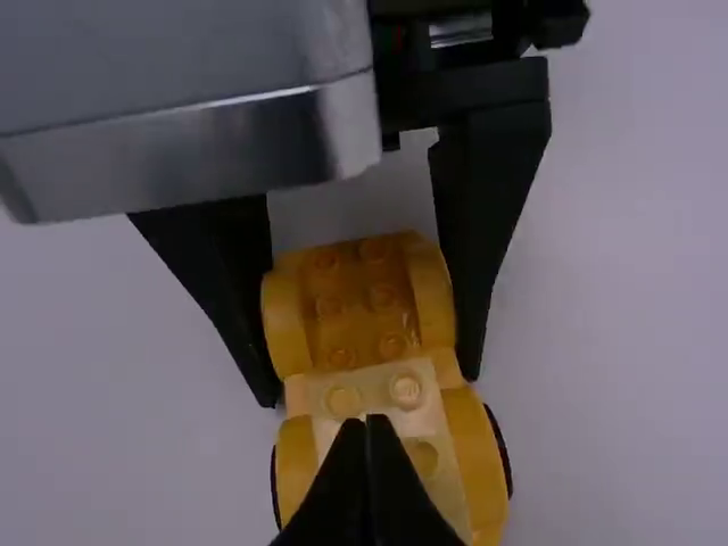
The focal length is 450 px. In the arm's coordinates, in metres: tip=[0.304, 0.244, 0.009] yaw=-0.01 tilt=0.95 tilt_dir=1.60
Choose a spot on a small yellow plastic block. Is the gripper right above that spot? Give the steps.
Small yellow plastic block: pixel (360, 312)
Going straight down, the gripper lands at: (378, 466)
Gap right in the image ≈ -0.003 m
Gap up in the image ≈ 0.038 m
Image right, in the arm's axes = (cos(yaw), sin(yaw)) = (cos(-0.01), sin(-0.01)) = (1.000, -0.010)
Image up, in the arm's axes = (-sin(yaw), cos(yaw)) = (0.010, 1.000)
Move = gap right * image right + gap up * image up = -0.003 * (1.000, -0.010) + 0.038 * (0.010, 1.000) = (-0.003, 0.038) m
Goal = tip + move = (0.304, 0.244) + (-0.003, 0.038) = (0.301, 0.282) m
Length of the move = sqrt((-0.003)^2 + 0.038^2) = 0.038 m
Lined up (within 0.02 m)? 0.038 >= 0.02, so no
